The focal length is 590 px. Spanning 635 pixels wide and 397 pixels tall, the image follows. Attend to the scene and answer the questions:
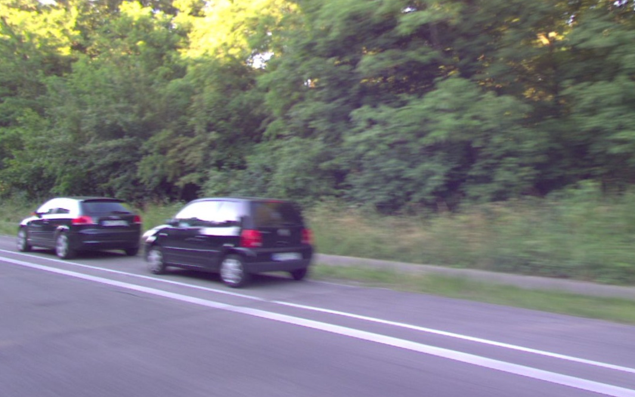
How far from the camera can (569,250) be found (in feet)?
37.4

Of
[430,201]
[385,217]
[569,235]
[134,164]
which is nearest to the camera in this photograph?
[569,235]

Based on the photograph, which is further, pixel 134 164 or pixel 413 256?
pixel 134 164

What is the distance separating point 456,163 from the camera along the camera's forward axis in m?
17.6

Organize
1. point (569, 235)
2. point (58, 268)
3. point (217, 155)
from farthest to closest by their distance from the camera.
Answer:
point (217, 155)
point (58, 268)
point (569, 235)

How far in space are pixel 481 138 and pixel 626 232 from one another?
208 inches

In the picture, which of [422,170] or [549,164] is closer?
[422,170]

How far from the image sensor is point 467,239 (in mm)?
13142

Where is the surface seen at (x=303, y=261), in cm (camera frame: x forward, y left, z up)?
(1012, 21, -103)

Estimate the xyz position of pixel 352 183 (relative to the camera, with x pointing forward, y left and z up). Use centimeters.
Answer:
(1739, -103, 43)

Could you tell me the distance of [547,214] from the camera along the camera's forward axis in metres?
13.8

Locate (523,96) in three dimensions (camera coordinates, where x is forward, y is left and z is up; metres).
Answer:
(19.20, -6.86, 3.29)

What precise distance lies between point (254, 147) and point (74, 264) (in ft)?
48.0

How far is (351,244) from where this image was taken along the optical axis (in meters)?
15.4

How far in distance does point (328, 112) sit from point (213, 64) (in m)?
9.67

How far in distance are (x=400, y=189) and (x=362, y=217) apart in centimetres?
130

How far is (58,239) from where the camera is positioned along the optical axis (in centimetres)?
1424

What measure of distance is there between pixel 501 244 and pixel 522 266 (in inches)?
34.4

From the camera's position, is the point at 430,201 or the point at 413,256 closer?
the point at 413,256

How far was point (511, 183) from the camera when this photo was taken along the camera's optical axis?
15289 mm

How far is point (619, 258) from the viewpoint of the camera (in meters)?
10.5

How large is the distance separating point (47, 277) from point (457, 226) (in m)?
8.62

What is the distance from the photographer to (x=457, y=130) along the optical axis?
15860 millimetres
